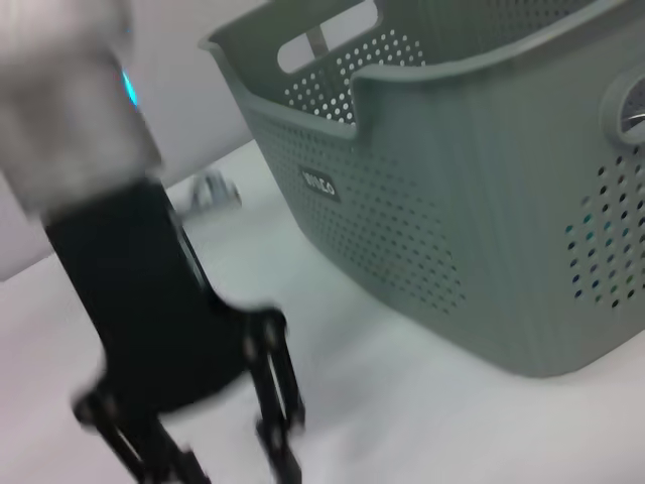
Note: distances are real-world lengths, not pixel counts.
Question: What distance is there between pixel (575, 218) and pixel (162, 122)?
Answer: About 64.9 centimetres

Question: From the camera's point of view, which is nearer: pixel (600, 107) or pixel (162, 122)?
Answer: Pixel (600, 107)

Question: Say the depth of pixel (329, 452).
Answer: About 36.3 centimetres

